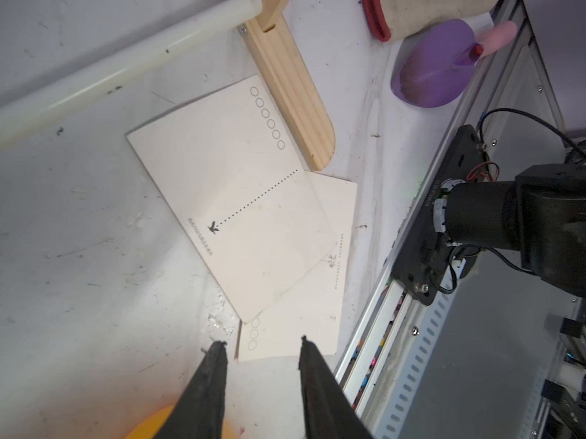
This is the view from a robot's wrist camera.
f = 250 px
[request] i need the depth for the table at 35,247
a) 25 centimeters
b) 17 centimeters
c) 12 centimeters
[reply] c)
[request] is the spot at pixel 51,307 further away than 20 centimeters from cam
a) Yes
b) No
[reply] b)
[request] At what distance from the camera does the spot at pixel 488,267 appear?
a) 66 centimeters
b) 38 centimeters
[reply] b)
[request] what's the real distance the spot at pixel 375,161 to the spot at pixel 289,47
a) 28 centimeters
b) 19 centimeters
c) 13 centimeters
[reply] c)
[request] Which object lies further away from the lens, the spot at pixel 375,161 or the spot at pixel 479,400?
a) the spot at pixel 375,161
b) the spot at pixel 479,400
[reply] b)
